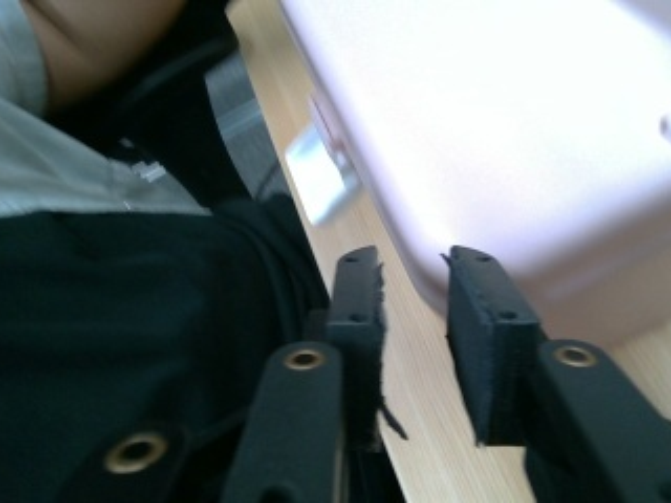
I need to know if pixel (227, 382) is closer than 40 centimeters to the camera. yes
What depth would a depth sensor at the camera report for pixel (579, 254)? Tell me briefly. 11.9 centimeters or so.
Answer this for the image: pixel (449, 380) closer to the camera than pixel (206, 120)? yes
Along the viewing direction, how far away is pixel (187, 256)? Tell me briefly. 31.8 centimeters, roughly.
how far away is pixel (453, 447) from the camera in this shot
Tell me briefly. Looks like 22.7 centimeters.
